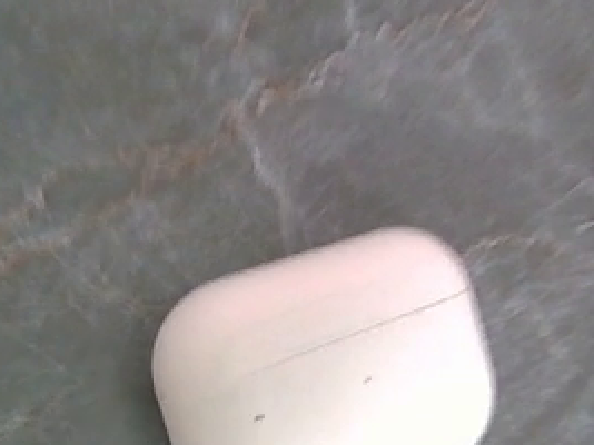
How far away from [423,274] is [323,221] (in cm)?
2.5

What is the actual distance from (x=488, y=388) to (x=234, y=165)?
62mm

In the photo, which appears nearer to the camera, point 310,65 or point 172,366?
point 172,366

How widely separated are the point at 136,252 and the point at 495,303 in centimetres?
7.7

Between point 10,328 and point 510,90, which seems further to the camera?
point 510,90

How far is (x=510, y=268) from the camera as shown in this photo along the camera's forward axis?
0.614 ft

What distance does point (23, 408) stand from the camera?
5.59 inches

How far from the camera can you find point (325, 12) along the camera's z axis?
0.176 metres

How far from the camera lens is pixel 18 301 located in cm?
14.4

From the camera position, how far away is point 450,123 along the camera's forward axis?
0.186 meters

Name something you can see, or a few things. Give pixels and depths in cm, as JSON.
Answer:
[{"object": "white charging case", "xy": [321, 383], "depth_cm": 14.2}]

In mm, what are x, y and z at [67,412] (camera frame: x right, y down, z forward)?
(-36, 30, 145)

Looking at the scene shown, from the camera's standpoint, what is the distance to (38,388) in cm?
14.3

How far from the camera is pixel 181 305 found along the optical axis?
0.468ft

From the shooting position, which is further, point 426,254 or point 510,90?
point 510,90

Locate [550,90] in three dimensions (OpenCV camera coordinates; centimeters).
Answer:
(6.0, -3.1, 20.0)

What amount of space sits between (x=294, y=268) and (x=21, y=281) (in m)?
0.043

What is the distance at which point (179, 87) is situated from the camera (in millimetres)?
161
